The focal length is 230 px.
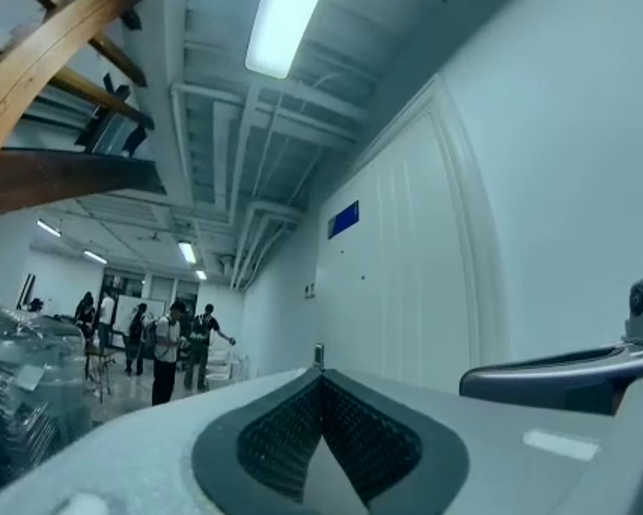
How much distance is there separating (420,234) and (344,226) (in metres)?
0.497

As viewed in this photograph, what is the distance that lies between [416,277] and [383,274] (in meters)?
0.156

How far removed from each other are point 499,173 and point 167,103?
4.942 feet

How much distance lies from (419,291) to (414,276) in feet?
0.169

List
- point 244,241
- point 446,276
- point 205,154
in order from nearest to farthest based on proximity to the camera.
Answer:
point 446,276, point 205,154, point 244,241

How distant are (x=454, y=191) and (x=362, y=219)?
0.451m

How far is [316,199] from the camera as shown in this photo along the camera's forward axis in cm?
174.0

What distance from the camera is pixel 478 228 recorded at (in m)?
0.503

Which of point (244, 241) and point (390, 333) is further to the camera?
point (244, 241)

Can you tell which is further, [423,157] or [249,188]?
[249,188]

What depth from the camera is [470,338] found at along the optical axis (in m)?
0.472

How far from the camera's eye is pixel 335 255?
1.157 meters

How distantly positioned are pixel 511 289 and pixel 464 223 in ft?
0.688

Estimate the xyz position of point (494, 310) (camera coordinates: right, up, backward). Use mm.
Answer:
(387, -118, -432)

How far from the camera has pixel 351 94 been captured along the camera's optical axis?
1.147 metres

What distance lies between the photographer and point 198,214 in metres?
2.202

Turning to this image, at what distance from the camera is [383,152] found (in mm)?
921

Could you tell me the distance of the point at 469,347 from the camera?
1.542 ft

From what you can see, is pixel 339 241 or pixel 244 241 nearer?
pixel 339 241

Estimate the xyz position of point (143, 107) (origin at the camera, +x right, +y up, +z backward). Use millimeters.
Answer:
(-1006, 865, -954)

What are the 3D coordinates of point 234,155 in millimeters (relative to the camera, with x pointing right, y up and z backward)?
(-604, 712, -1447)

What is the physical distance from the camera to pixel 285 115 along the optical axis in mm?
1091

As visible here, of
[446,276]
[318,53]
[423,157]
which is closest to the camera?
[446,276]
